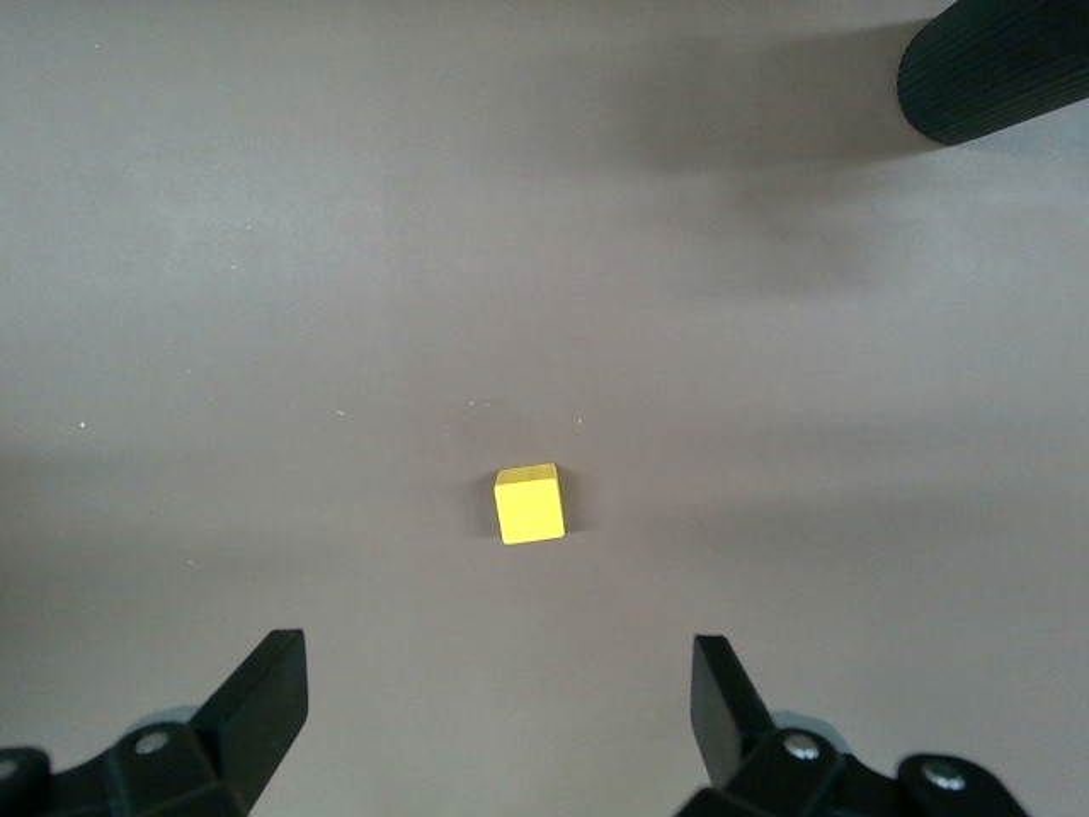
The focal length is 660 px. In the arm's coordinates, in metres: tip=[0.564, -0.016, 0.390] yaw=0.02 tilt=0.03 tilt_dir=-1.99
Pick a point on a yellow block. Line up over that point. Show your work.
Yellow block: pixel (530, 504)
Spot straight below the gripper: (537, 414)
Gap right in the image ~ -0.005 m
Gap up in the image ~ -0.063 m
Image right, in the arm's axes = (cos(yaw), sin(yaw)) = (cos(0.02), sin(0.02)) = (1.000, 0.020)
Image up, in the arm's axes = (-sin(yaw), cos(yaw)) = (-0.020, 1.000)
Move = gap right * image right + gap up * image up = -0.005 * (1.000, 0.020) + (-0.063) * (-0.020, 1.000) = (-0.004, -0.063) m
Goal = tip + move = (0.564, -0.016) + (-0.004, -0.063) = (0.560, -0.079) m
Distance to move = sqrt((-0.004)**2 + (-0.063)**2) = 0.063 m
Lined up already (within 0.02 m)? 0.063 >= 0.02, so no
